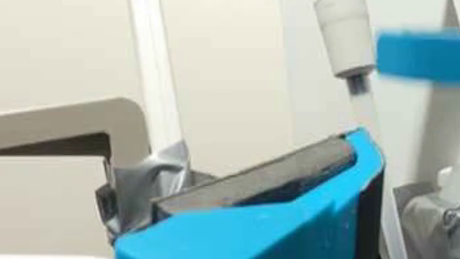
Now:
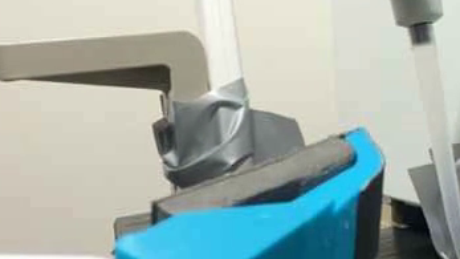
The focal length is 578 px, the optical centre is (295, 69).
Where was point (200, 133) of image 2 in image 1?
[142, 198]
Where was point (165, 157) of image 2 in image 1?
[108, 224]
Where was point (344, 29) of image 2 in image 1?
[296, 75]
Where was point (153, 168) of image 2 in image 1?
hidden
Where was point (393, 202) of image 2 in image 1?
hidden
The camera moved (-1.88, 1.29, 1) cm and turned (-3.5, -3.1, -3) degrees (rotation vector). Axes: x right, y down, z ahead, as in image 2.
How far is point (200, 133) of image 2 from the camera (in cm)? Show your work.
Same point in image 1: (142, 198)
Lens distortion: small
Corrected for the turn = (142, 198) rotated by (3.5, 3.1, 3) degrees = (171, 153)
Parallax in x = 171 - 200 = -29 px
Pixels from centre = 171 - 295 = -124 px
Depth = (focal length * move right - pixels from centre * move ahead) / parallax = (578 * (-1.88) - (-124) * 1) / (-29) = (-1086.64 - (-124)) / (-29) = -962.64 / (-29) = 33.2 cm
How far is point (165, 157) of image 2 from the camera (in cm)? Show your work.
Same point in image 1: (108, 224)
Lens distortion: small
Corrected for the turn = (108, 224) rotated by (3.5, 3.1, 3) degrees = (138, 176)
Parallax in x = 138 - 165 = -27 px
Pixels from centre = 138 - 295 = -157 px
Depth = (focal length * move right - pixels from centre * move ahead) / parallax = (578 * (-1.88) - (-157) * 1) / (-27) = (-1086.64 - (-157)) / (-27) = -929.64 / (-27) = 34.4 cm
